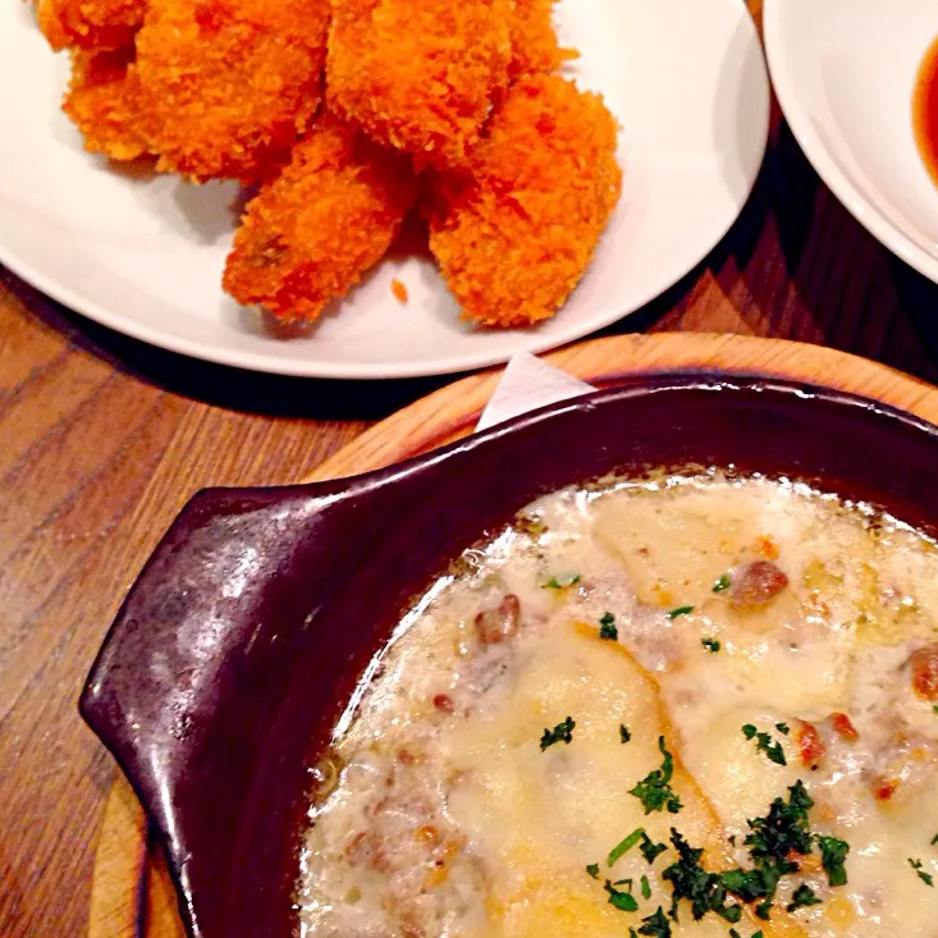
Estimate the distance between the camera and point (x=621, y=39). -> The photo places point (x=621, y=39) at a depth of 40.4 cm.
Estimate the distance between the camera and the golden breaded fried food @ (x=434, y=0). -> The photo places the golden breaded fried food @ (x=434, y=0) at a depth of 35.3 cm.
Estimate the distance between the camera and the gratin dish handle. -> The photo places the gratin dish handle at a depth of 27.7 cm.
